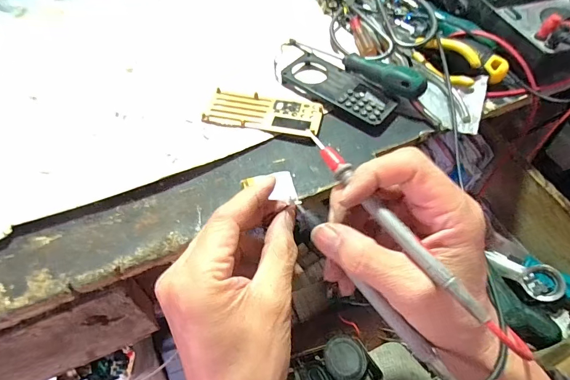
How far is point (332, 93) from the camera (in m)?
0.341
